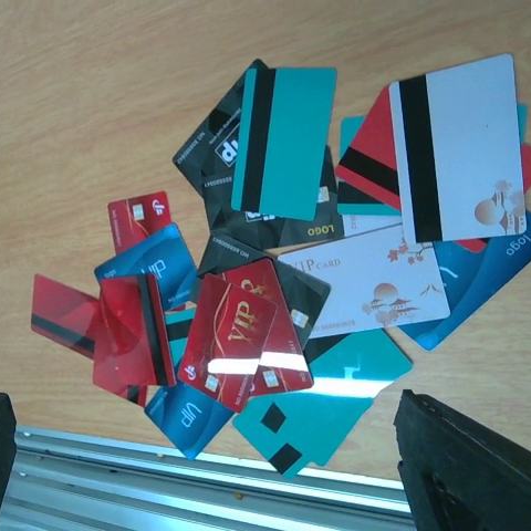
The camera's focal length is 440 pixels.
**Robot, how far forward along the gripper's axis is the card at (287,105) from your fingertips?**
19.7 cm.

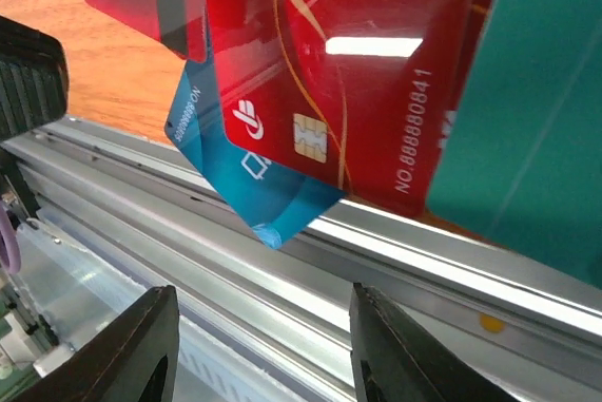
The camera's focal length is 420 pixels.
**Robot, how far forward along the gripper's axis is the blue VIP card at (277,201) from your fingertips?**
2.8 cm.

